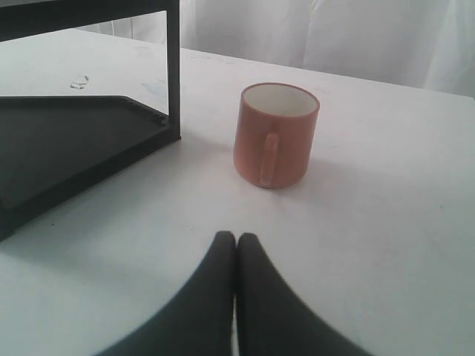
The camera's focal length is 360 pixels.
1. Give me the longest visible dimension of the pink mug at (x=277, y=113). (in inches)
~4.5 inches
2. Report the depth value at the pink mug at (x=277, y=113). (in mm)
~359 millimetres
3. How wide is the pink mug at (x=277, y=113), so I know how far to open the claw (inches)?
~3.1 inches
